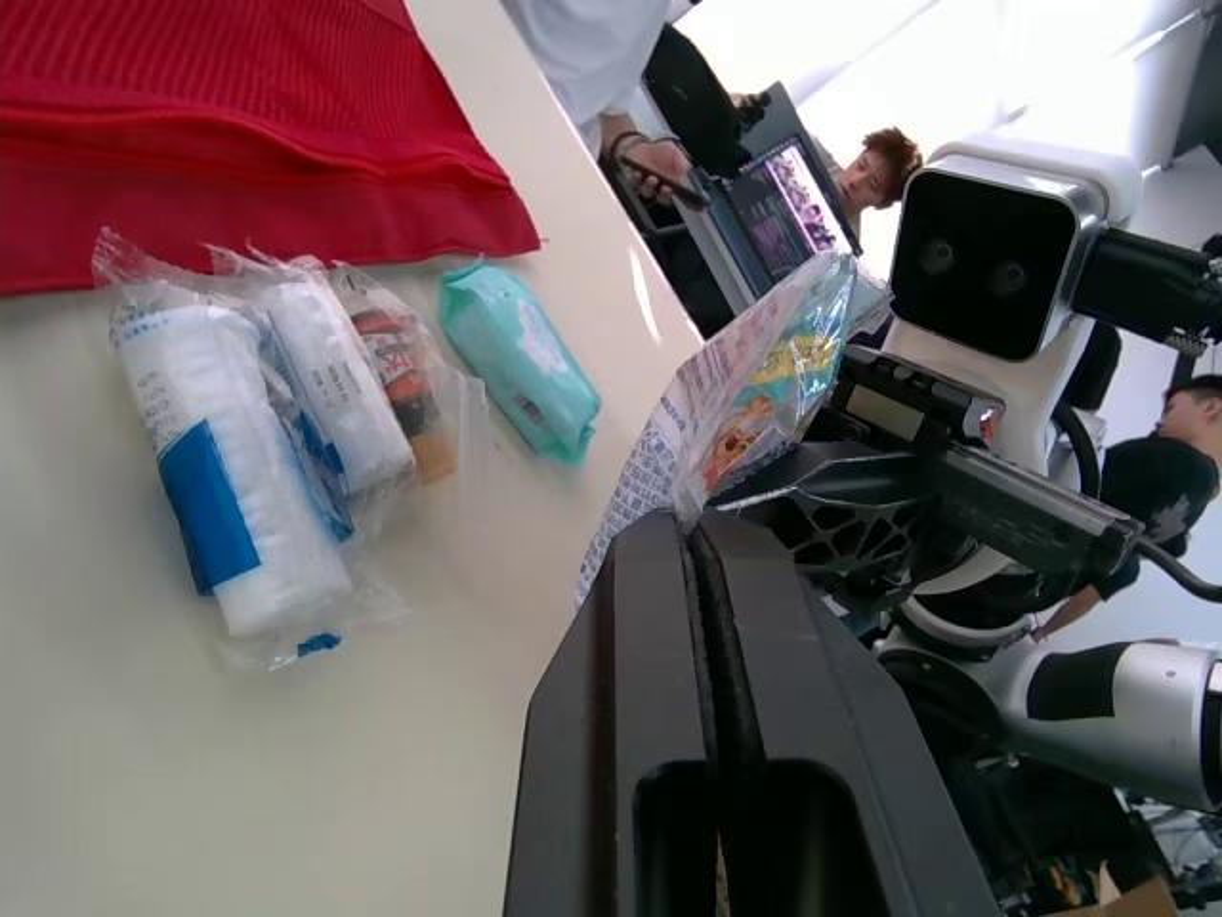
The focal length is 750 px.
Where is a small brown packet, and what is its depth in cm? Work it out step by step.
Location: (405, 369)
Edge pixels: (362, 273), (451, 472)
Span in pixels = √((451 − 362)² + (472 − 273)²) = 218 px
Actual span ≈ 8.2 cm
Distance from the camera = focal length × actual span ÷ span in pixels = 750 × 8.2 ÷ 218 = 28.2 cm
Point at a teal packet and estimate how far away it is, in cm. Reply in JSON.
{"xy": [516, 365], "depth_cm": 34.2}
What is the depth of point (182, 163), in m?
0.23
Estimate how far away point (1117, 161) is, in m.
0.15
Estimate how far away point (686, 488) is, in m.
0.10
